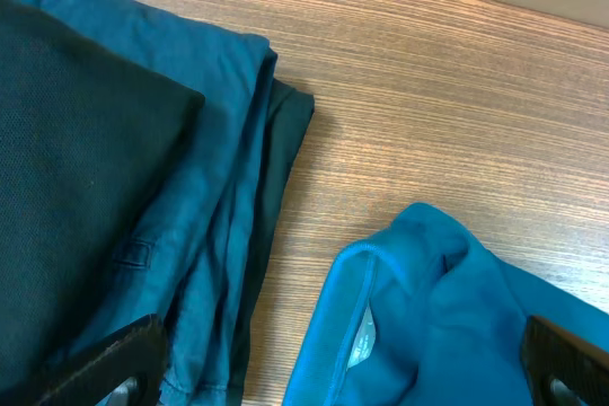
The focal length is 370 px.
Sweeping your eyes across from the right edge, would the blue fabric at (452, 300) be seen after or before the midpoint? before
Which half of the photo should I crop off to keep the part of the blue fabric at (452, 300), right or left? left
